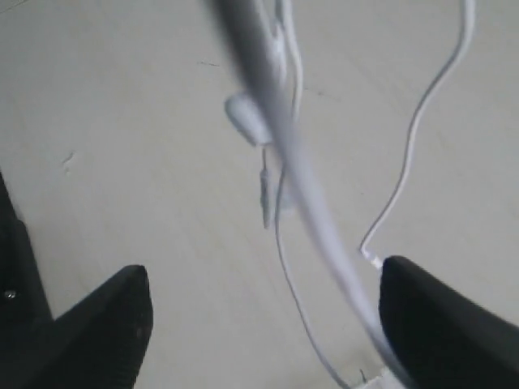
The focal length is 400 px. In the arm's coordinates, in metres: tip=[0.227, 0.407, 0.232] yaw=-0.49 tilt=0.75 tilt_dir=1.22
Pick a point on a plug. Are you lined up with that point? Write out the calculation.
Plug: pixel (266, 199)
Going straight down, the gripper lands at: (288, 324)
Offset right in the image ≈ -0.021 m
Offset up in the image ≈ 0.119 m
Image right, in the arm's axes = (cos(yaw), sin(yaw)) = (cos(-0.49), sin(-0.49)) = (0.882, -0.471)
Image up, in the arm's axes = (-sin(yaw), cos(yaw)) = (0.471, 0.882)
Move = offset right * image right + offset up * image up = -0.021 * (0.882, -0.471) + 0.119 * (0.471, 0.882) = (0.038, 0.115) m
New position = tip + move = (0.227, 0.407) + (0.038, 0.115) = (0.265, 0.522) m
Length of the move = sqrt(0.038^2 + 0.115^2) = 0.121 m
Lined up (within 0.02 m)? 0.121 >= 0.02, so no
